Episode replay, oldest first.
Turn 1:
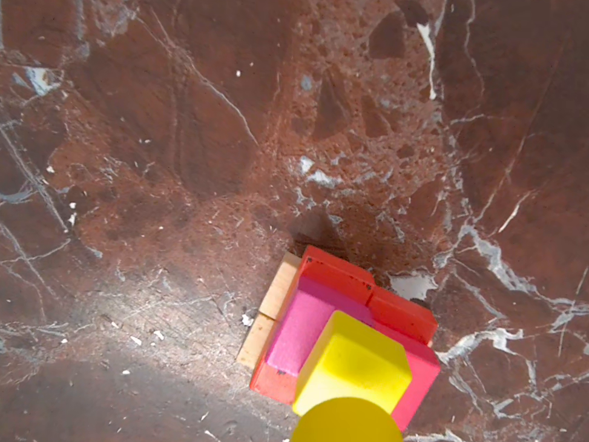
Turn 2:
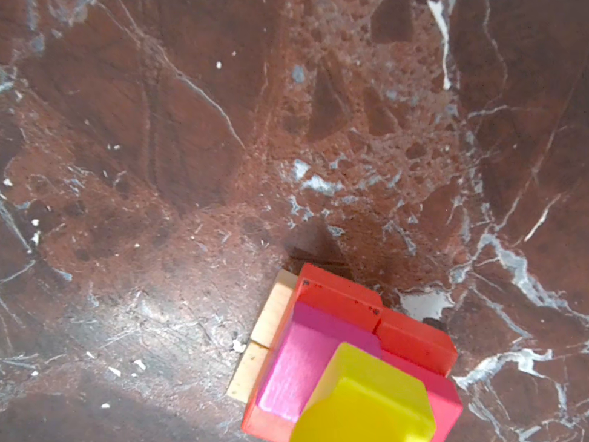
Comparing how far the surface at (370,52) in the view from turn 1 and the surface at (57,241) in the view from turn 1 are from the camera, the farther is the surface at (57,241) in the view from turn 1.
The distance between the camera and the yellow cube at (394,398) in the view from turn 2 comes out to 0.10 metres.
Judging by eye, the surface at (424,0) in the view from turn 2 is 0.14 metres from the camera.
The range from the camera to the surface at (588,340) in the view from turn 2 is 0.16 metres.
